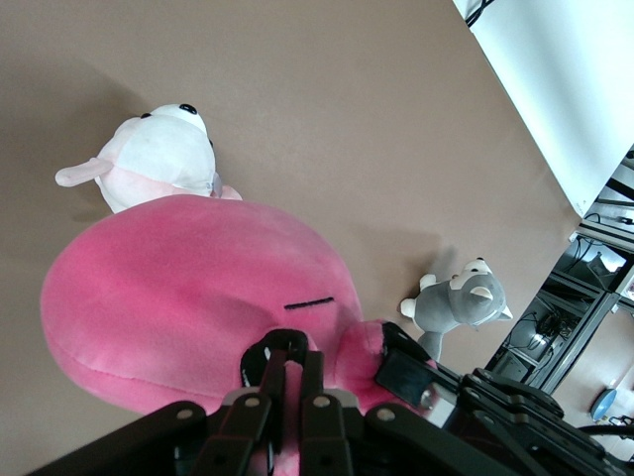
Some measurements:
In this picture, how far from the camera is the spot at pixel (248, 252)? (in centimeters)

Approximately 20.5 cm.

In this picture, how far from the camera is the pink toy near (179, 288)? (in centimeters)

Approximately 19.0 cm.

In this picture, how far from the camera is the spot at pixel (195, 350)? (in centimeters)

Approximately 17.8 cm.

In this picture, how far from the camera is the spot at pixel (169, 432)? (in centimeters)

Approximately 10.2 cm.

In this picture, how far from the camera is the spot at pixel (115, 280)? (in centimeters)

Approximately 18.8 cm.

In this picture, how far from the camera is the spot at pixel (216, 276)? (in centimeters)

Approximately 19.6 cm.

